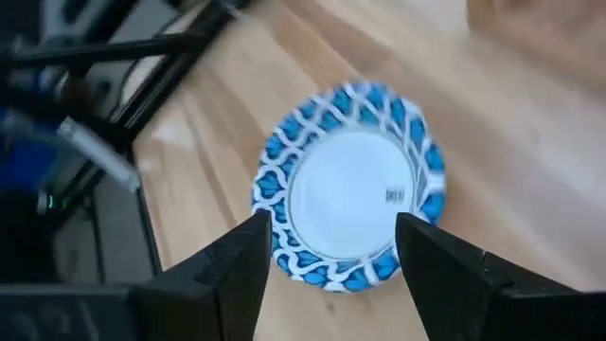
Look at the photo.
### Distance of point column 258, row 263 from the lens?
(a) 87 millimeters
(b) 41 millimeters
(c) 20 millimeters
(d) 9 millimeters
a

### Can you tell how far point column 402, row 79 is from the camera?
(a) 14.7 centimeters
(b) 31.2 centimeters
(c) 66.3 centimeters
b

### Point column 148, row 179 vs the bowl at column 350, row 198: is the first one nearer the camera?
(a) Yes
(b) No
b

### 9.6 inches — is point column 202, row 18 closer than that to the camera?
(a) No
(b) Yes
a

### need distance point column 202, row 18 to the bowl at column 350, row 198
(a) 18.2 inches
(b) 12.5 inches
a

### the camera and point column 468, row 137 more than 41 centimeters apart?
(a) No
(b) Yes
a

